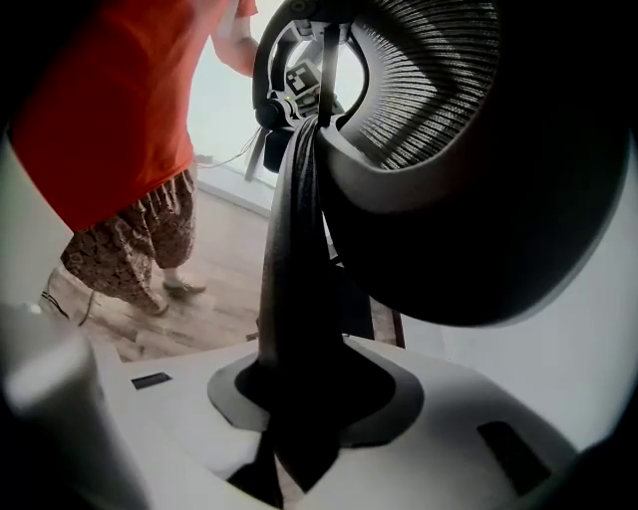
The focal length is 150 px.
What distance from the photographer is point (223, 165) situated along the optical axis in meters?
1.16

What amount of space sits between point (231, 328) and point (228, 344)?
92mm

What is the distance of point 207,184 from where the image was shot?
104.0cm

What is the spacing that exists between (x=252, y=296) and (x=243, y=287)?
0.272 ft

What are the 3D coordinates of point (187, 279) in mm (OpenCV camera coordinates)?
(-777, 148, 718)

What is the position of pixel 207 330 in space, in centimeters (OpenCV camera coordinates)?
(-60.8, 41.5, 66.0)

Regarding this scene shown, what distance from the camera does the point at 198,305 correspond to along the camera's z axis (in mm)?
696

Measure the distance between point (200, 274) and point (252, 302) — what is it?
37.1cm

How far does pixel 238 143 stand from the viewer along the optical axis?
3.377ft

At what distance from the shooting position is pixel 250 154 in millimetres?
1098

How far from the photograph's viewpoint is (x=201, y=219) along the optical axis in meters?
0.95

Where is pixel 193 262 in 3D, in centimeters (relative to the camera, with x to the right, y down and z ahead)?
(-79.5, 5.1, 79.2)

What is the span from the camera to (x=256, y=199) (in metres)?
1.22

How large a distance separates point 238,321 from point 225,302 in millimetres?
138

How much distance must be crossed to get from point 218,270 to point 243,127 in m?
1.14

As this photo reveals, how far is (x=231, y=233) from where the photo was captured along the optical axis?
1.05m

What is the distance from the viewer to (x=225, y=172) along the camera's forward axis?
3.834ft
